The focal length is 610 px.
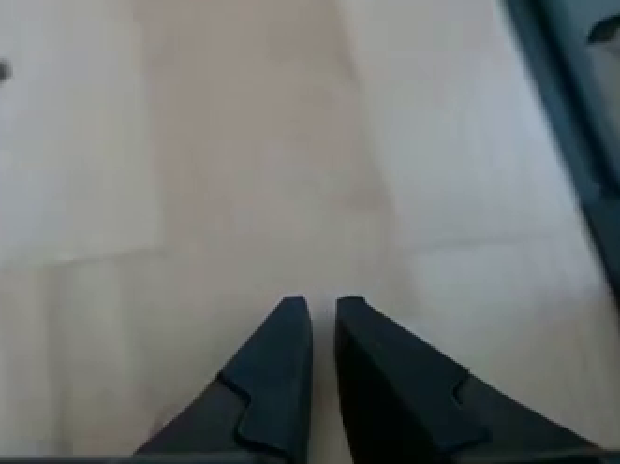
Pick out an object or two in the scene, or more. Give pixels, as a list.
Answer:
- black frame rail (574, 94)

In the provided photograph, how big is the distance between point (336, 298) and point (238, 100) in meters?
0.047

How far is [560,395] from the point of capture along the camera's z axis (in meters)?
0.119

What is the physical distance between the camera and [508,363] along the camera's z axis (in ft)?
0.393

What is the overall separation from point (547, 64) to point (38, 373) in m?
0.133

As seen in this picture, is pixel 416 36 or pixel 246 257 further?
pixel 416 36

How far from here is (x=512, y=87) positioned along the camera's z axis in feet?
0.475

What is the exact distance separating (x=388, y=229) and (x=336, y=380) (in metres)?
0.034

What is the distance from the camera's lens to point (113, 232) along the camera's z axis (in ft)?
0.404

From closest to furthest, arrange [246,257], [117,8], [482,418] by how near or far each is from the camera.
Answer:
1. [482,418]
2. [246,257]
3. [117,8]

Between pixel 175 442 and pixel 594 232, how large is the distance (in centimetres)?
10.7

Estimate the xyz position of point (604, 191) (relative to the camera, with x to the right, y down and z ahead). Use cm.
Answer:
(6.4, -0.9, 13.9)

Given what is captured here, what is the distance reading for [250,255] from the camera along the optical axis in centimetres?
11.7

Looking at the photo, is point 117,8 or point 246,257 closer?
point 246,257

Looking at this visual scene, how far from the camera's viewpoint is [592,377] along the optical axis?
0.400ft

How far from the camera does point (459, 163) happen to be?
0.135 metres

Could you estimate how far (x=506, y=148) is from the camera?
14.0 cm

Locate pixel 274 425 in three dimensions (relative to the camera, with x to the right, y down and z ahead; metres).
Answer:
(-0.004, 0.020, 0.063)
